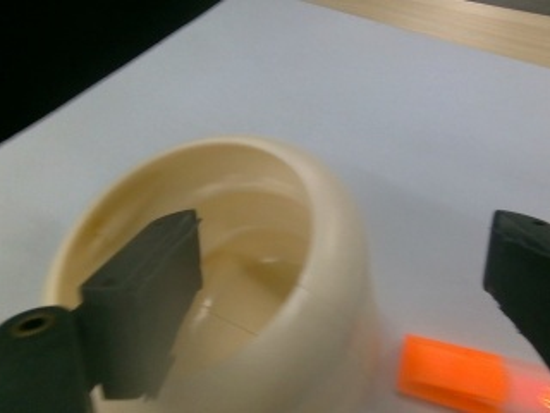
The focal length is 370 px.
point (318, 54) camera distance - 32.2 cm
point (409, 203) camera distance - 21.1 cm
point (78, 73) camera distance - 65.8 cm
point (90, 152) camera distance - 31.8 cm
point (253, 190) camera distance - 15.3 cm
